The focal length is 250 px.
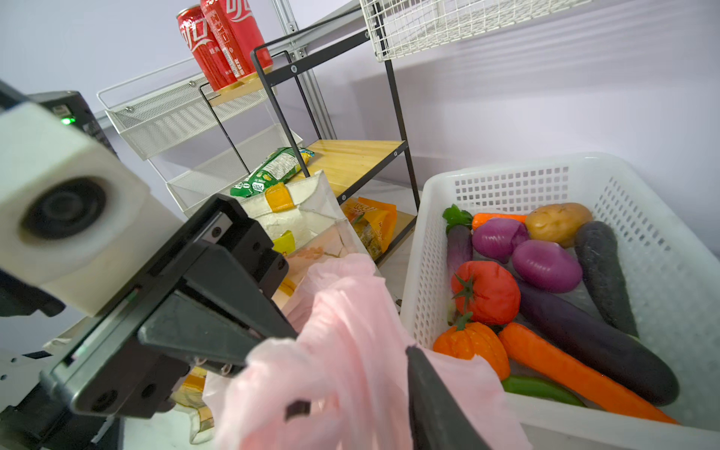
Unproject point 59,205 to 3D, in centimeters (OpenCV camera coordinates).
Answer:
(-8.2, -0.3, 7.0)

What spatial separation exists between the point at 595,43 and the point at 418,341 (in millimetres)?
400

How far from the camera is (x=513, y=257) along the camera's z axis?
0.34m

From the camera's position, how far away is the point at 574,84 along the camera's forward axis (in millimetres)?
346

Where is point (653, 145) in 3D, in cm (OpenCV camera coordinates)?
(38.0, -8.6, 32.1)

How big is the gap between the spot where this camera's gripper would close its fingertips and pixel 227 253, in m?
0.08

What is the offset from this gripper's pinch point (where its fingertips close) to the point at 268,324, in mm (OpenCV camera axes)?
(-36, -7, 15)

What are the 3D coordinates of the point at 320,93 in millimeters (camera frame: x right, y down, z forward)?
(-112, -373, 805)

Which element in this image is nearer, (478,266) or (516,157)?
(478,266)

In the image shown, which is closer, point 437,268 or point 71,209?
point 71,209

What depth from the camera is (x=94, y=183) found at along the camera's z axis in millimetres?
75

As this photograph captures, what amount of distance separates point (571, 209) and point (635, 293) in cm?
11.8

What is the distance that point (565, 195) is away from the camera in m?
0.40

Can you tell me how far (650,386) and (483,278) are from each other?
14.8cm

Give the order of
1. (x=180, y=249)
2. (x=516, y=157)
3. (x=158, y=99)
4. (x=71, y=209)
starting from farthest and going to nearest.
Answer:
1. (x=158, y=99)
2. (x=516, y=157)
3. (x=180, y=249)
4. (x=71, y=209)

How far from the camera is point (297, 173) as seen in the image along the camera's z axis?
513 mm

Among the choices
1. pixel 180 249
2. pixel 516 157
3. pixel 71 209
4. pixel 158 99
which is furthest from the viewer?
pixel 158 99

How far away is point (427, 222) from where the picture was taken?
0.39m

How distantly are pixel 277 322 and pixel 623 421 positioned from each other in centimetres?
23.1

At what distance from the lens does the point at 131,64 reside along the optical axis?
1.800ft

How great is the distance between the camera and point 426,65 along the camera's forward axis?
0.49 meters

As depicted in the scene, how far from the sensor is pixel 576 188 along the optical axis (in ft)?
1.27

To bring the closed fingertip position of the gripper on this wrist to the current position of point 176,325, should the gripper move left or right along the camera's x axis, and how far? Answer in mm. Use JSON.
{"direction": "left", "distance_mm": 72}

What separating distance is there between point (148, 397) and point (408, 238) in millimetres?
449

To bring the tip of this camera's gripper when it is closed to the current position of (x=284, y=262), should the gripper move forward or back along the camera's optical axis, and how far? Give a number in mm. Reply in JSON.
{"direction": "forward", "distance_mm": 85}

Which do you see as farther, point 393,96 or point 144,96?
point 144,96

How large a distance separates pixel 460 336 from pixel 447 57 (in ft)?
1.43
